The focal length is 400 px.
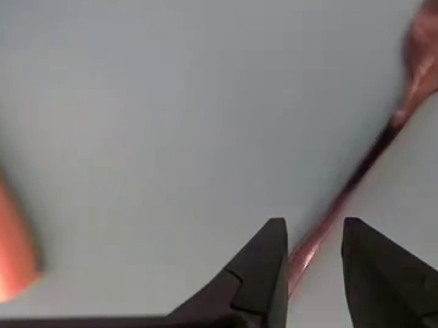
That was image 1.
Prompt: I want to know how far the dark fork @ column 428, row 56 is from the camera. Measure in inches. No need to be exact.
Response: Estimated at 5 in.

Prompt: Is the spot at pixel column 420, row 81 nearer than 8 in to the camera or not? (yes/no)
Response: yes

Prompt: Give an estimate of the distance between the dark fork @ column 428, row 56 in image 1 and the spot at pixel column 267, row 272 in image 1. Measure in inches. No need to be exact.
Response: My estimate is 4 in.

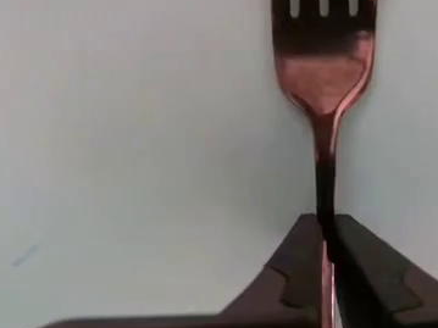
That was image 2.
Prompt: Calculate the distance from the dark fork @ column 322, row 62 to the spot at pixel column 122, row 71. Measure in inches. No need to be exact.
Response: Approximately 2 in.

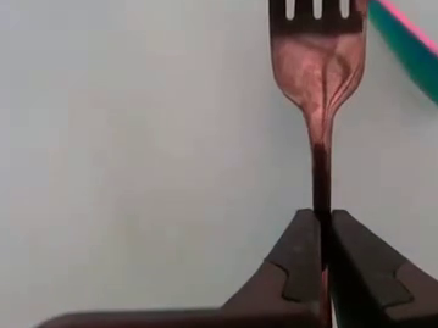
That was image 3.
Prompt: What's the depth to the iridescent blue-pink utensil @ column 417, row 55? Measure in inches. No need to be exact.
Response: Approximately 5 in.

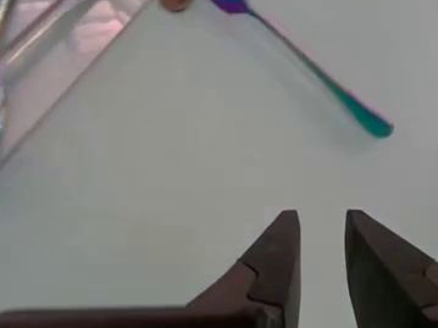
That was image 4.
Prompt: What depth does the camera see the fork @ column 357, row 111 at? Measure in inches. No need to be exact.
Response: I'd say 11 in.

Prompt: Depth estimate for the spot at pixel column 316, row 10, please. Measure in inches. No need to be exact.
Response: Depth: 12 in.

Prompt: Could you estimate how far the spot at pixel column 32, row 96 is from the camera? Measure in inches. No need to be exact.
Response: 10 in.

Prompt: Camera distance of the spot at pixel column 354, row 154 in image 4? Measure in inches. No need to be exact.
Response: Approximately 11 in.

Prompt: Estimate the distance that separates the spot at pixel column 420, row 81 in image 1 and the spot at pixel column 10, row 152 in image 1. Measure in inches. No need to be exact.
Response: roughly 6 in

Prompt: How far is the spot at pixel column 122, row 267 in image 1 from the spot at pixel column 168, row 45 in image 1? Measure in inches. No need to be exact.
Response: Around 4 in.

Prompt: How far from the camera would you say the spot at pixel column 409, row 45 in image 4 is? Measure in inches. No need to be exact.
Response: The depth is 13 in.

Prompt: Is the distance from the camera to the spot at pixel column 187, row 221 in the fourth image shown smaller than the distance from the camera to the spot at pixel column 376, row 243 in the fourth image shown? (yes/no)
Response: no

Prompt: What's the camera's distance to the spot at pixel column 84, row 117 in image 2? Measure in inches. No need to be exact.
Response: Estimated at 5 in.

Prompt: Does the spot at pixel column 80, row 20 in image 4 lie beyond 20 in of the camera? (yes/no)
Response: no

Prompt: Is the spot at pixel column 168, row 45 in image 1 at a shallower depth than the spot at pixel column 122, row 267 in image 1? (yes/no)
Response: yes

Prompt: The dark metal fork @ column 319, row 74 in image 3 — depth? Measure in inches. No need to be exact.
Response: The camera is 4 in from the dark metal fork @ column 319, row 74 in image 3.

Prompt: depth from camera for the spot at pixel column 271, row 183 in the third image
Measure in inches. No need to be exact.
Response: 6 in from the camera.

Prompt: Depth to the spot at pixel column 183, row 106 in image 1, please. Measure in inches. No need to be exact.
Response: It's about 6 in away.

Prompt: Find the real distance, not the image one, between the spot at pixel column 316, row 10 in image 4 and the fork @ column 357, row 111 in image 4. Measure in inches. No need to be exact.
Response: It comes to 4 in.

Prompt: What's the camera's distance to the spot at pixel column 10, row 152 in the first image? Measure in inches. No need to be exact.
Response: Looks like 7 in.

